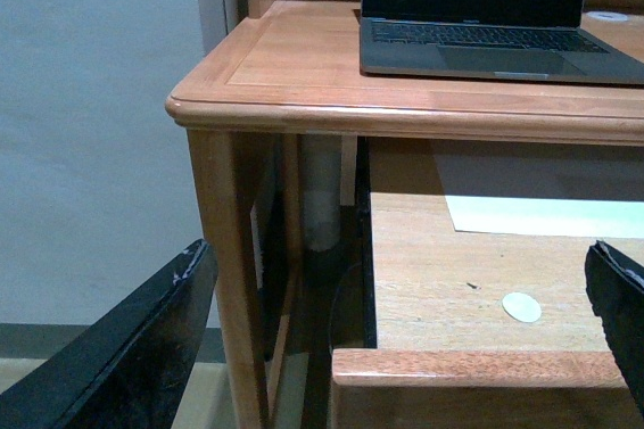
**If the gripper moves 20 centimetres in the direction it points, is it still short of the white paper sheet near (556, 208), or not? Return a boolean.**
True

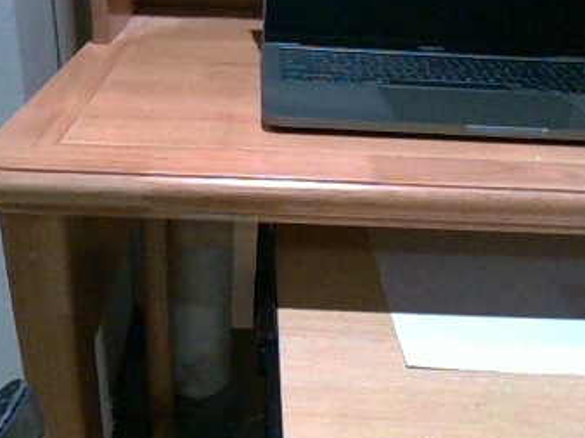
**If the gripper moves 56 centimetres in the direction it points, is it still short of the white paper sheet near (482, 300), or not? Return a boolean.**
False

